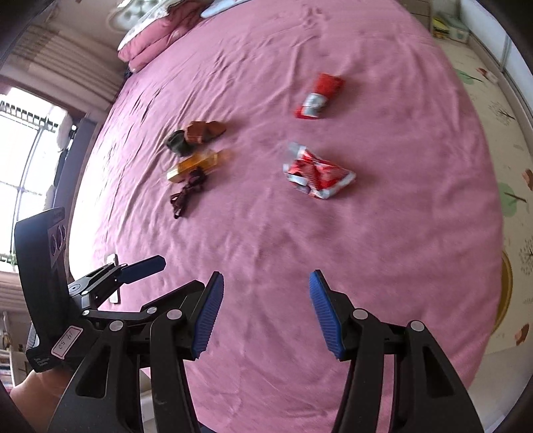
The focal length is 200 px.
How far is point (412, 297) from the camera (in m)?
0.189
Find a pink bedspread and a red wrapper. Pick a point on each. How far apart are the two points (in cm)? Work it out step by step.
Pink bedspread: pixel (409, 239), depth ≈ 20.5 cm
Red wrapper: pixel (315, 176), depth ≈ 25.1 cm
Difference across the image ≈ 13.8 cm
Depth difference = 25.1 - 20.5 = 4.6 cm
Total distance = √(difference across the image² + depth difference²) = √(13.8² + 4.6²) = 14.5 cm
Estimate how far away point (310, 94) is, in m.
0.273
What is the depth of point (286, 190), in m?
0.291
